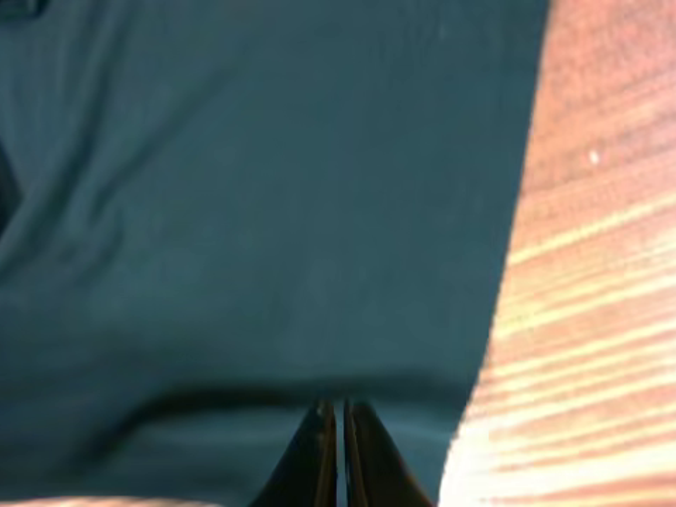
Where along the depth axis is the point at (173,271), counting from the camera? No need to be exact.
29 centimeters
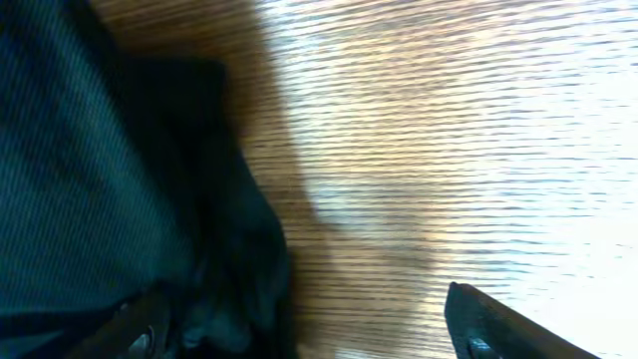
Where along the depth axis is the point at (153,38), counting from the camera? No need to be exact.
11 centimeters
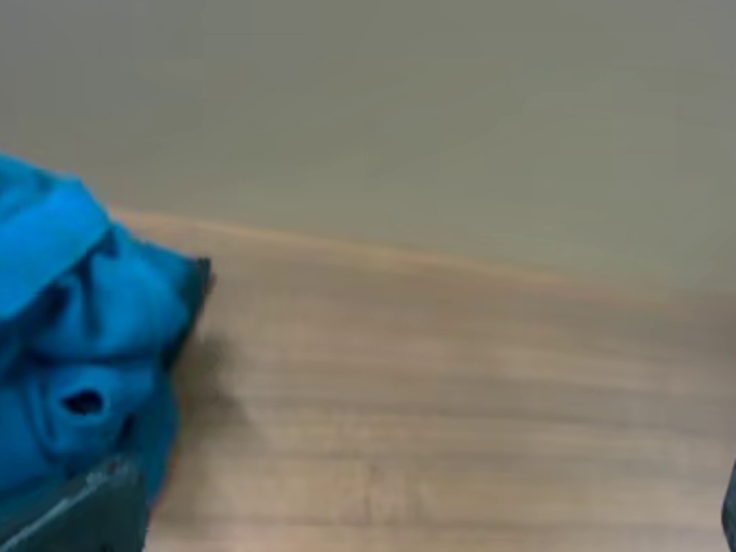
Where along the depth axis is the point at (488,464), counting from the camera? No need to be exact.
46 centimeters
